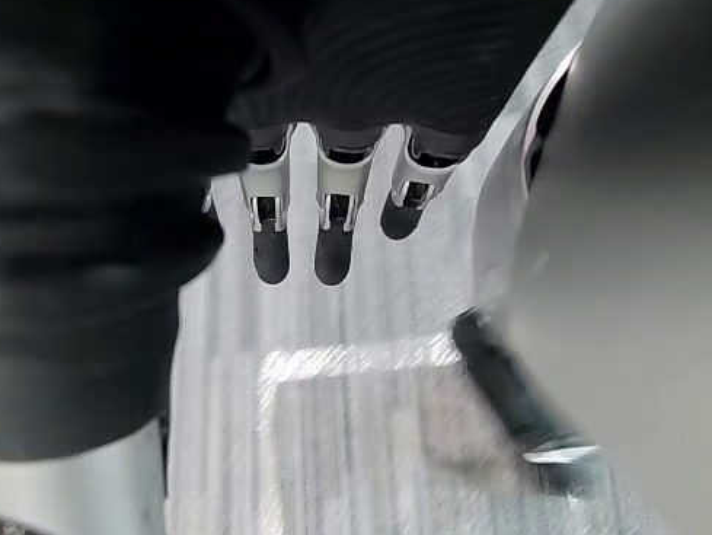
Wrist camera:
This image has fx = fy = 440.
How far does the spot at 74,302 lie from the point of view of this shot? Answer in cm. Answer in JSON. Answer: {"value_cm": 4.5}
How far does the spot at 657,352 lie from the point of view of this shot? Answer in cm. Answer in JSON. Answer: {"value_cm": 11.5}
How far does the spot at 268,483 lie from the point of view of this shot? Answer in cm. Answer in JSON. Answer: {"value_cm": 59.9}
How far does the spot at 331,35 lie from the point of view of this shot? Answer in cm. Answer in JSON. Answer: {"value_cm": 6.3}
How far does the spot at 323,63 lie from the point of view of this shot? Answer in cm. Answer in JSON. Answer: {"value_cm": 6.6}
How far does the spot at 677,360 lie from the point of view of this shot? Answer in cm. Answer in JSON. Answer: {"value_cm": 11.1}
